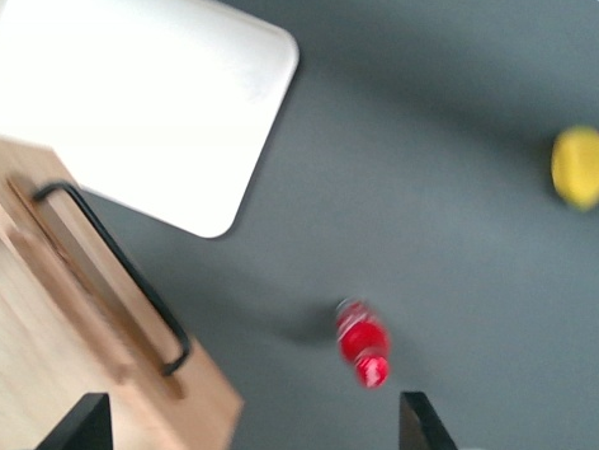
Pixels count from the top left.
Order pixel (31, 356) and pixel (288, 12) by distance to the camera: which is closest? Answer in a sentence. When pixel (31, 356) and pixel (288, 12) are compared by distance to the camera, the closer is pixel (31, 356).
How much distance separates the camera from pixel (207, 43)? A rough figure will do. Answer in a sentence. From the viewpoint of this photo, pixel (207, 43) is 601 millimeters away.
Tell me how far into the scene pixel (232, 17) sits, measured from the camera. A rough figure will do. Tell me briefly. The z-distance from the camera to pixel (232, 17) is 598 millimeters.
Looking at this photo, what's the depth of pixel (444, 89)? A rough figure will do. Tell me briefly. The range from the camera to pixel (444, 89) is 600 millimeters.
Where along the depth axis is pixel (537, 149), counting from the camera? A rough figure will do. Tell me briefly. Pixel (537, 149) lies at roughly 603 millimeters from the camera.
